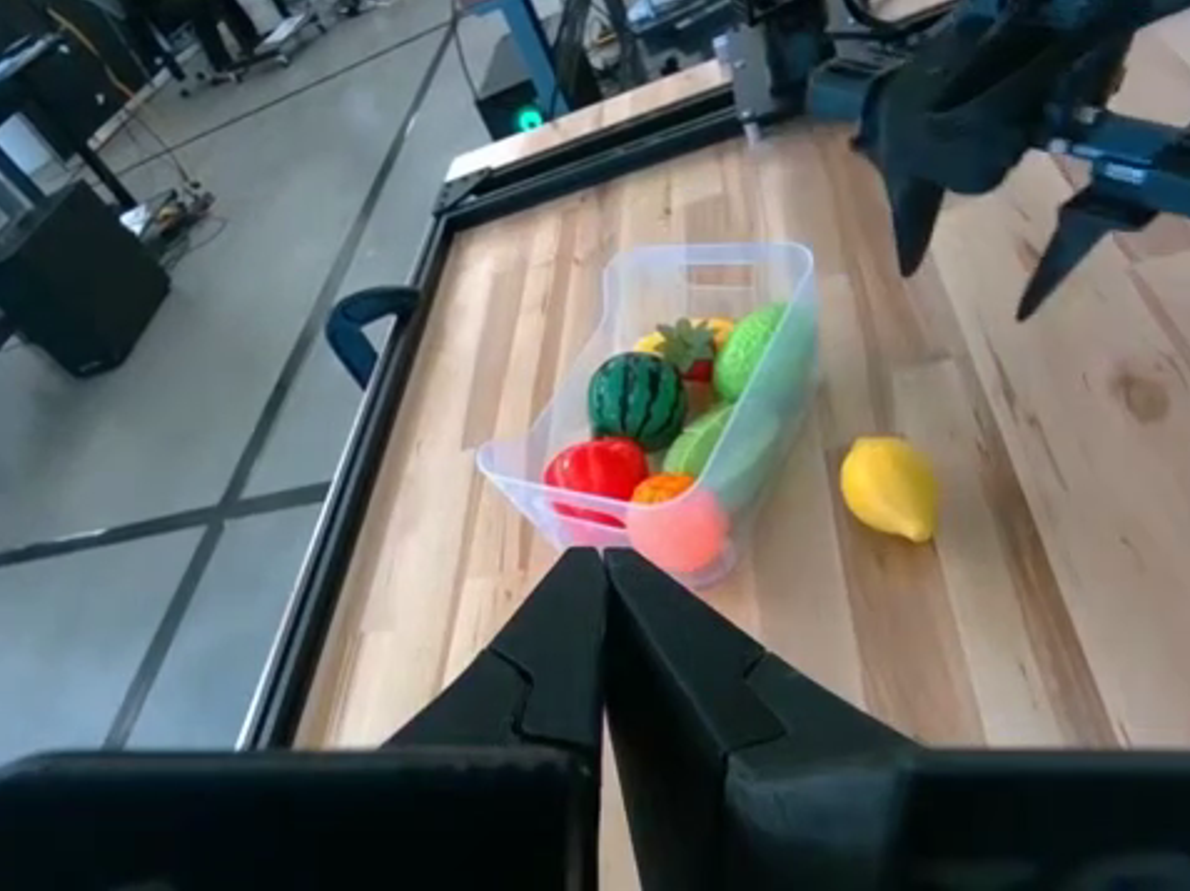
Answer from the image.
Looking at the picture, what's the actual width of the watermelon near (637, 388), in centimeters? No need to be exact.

6

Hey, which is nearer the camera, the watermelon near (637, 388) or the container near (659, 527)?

container

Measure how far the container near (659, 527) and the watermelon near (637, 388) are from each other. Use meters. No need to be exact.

0.10

